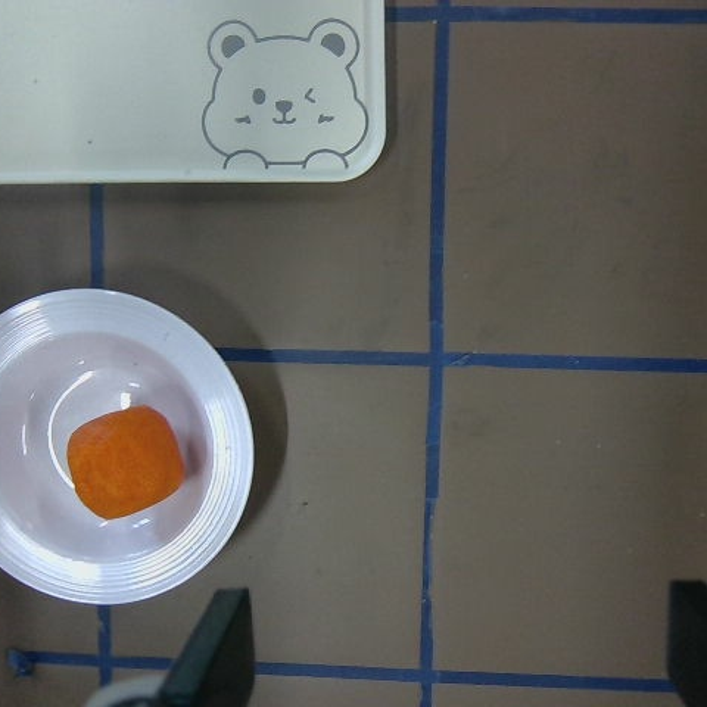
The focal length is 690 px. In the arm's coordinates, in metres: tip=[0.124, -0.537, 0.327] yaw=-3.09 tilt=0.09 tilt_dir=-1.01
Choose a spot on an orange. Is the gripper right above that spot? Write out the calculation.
Orange: pixel (125, 460)
Going straight down, the gripper lands at: (443, 416)
Error right in the picture: about -0.204 m
Error up in the picture: about -0.015 m
Picture right, in the arm's axes = (cos(yaw), sin(yaw)) = (cos(-3.09), sin(-3.09)) = (-0.999, -0.052)
Picture up, in the arm's axes = (-sin(yaw), cos(yaw)) = (0.052, -0.999)
Move = error right * picture right + error up * picture up = -0.204 * (-0.999, -0.052) + (-0.015) * (0.052, -0.999) = (0.203, 0.026) m
New position = tip + move = (0.124, -0.537) + (0.203, 0.026) = (0.327, -0.511) m
Distance to move = sqrt(0.203^2 + 0.026^2) = 0.205 m
Lined up (within 0.02 m)? 0.205 >= 0.02, so no
